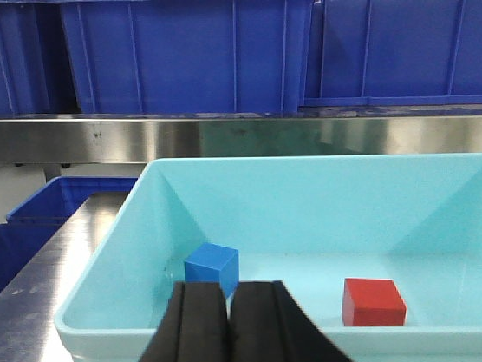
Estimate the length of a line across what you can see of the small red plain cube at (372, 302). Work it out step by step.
True size ≈ 4.3 cm
Endpoints: (342, 302), (405, 302)
Size in the image = 405 − 342 = 63 px
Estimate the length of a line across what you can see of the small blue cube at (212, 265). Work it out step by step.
True size ≈ 4.6 cm
Endpoints: (190, 255), (239, 277)
Size in the image = √((239 − 190)² + (277 − 255)²) = 54 px
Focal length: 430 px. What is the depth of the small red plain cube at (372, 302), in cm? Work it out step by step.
Distance from the camera = focal length × true size ÷ size in the image = 430 × 4.3 ÷ 63 = 29.3 cm
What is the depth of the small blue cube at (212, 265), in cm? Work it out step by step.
Distance from the camera = focal length × true size ÷ size in the image = 430 × 4.6 ÷ 54 = 36.6 cm
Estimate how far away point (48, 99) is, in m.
0.617
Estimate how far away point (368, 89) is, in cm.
64.4
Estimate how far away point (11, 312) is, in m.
0.360
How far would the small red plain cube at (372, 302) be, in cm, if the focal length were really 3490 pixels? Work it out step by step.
Distance from the camera = focal length × true size ÷ size in the image = 3490 × 4.3 ÷ 63 = 238.2 cm
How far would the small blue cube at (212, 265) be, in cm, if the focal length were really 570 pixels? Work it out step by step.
Distance from the camera = focal length × true size ÷ size in the image = 570 × 4.6 ÷ 54 = 48.6 cm
